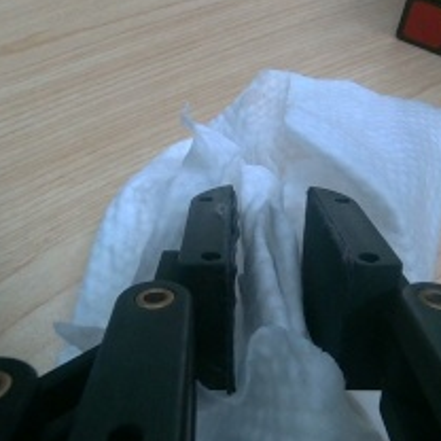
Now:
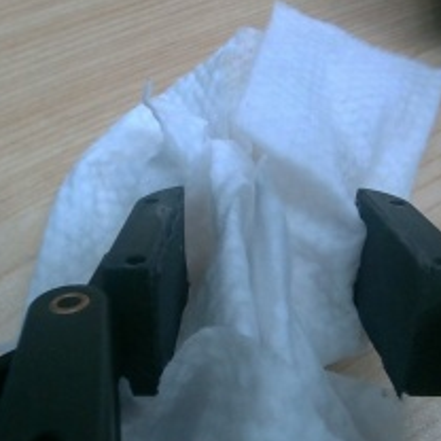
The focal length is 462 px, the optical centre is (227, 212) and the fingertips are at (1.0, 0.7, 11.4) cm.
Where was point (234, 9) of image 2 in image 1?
[254, 54]
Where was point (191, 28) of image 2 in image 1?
[217, 72]
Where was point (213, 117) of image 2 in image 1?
[242, 147]
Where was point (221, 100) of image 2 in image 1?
[248, 135]
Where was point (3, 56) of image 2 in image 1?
[49, 100]
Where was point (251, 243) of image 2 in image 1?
[273, 255]
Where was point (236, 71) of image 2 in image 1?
[262, 108]
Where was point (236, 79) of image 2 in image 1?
[263, 116]
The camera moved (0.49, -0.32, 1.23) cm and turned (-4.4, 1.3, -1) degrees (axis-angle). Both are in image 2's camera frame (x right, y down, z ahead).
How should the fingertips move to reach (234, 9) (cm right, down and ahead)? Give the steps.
Same point in image 1: (254, 54)
Lens distortion: small
With the camera's turn undone = (254, 54) rotated by (4.4, -1.3, 1) degrees = (247, 14)
Parallax in x = 247 - 234 = 13 px
Pixels from centre = 247 - 227 = 20 px
Depth = (focal length * move right - pixels from centre * move ahead) / parallax = (462 * 0.49 - 20 * 1.23) / 13 = (226.38 - 24.6) / 13 = 201.78 / 13 = 15.5 cm
Right of the camera = (x - centre x) * depth / focal length = (234 - 227) * 15.5 / 462 = 0.2 cm
Down from the camera = (y - centre y) * depth / focal length = (9 - 212) * 15.5 / 462 = -6.8 cm
From the fingertips = (right, down, depth) - fingertips = (0.2, -6.8, 15.5) - (1.0, 0.7, 11.4) = (-0.8, -7.5, 4.1) cm
Would the fingertips close on that exact spot? no
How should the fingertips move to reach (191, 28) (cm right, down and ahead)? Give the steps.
Same point in image 1: (217, 72)
Lens distortion: small
With the camera's turn undone = (217, 72) rotated by (4.4, -1.3, 1) degrees = (209, 32)
Parallax in x = 209 - 191 = 18 px
Pixels from centre = 209 - 227 = -18 px
Depth = (focal length * move right - pixels from centre * move ahead) / parallax = (462 * 0.49 - (-18) * 1.23) / 18 = (226.38 - (-22.14)) / 18 = 248.52 / 18 = 13.8 cm
Right of the camera = (x - centre x) * depth / focal length = (191 - 227) * 13.8 / 462 = -1.1 cm
Down from the camera = (y - centre y) * depth / focal length = (28 - 212) * 13.8 / 462 = -5.5 cm
From the fingertips = (right, down, depth) - fingertips = (-1.1, -5.5, 13.8) - (1.0, 0.7, 11.4) = (-2.1, -6.2, 2.4) cm
Would the fingertips close on that exact spot? no
